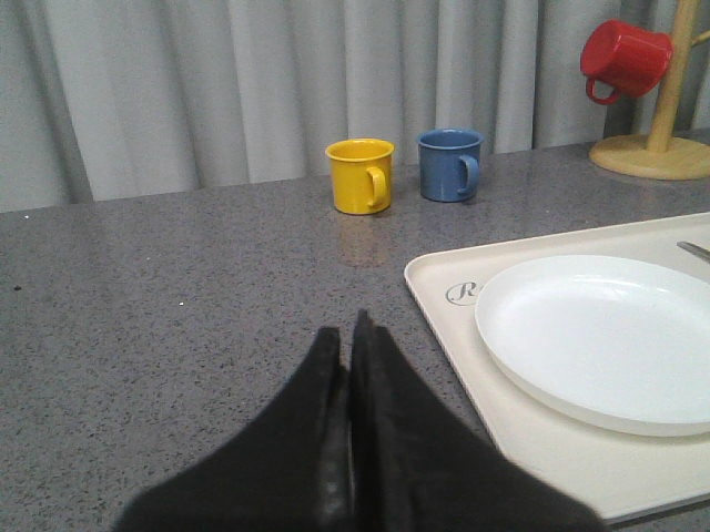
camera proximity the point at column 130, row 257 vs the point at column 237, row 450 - The point at column 237, row 450
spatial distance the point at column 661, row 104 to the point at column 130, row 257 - 64.9 centimeters
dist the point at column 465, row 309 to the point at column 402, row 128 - 38.6 centimeters
